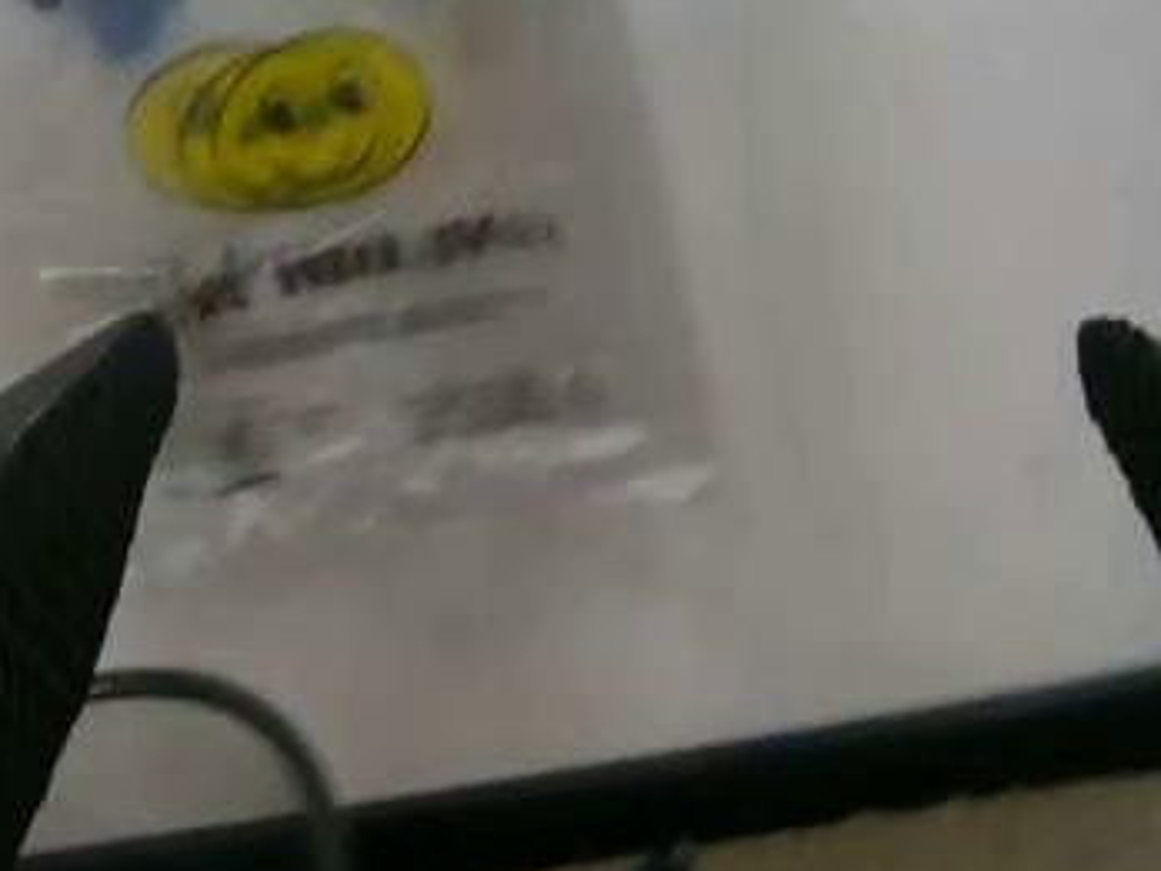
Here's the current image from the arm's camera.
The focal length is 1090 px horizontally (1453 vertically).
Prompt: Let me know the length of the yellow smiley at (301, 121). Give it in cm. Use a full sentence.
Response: Lengthwise, the yellow smiley at (301, 121) comes in at around 14.4 cm.

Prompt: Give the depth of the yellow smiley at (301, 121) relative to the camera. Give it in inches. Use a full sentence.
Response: The camera sees the yellow smiley at (301, 121) at a depth of 20.1 in.

